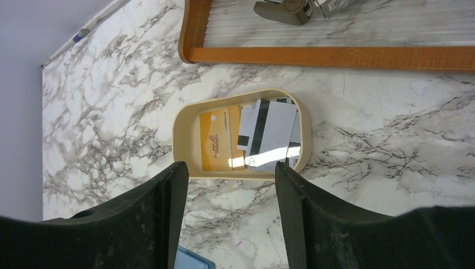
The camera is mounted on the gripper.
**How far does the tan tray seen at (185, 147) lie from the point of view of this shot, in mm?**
Maybe 358 mm.

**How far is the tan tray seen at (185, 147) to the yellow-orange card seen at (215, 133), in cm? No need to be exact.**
That's roughly 5 cm.

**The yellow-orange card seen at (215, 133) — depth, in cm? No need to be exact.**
I'd estimate 35 cm.

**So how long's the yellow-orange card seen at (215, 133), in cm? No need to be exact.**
About 9 cm.

